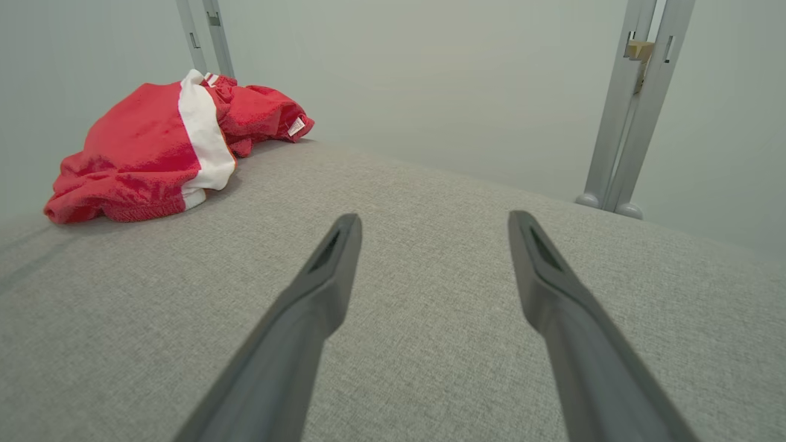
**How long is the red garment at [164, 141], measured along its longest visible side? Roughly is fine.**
Around 28 centimetres, longest side.

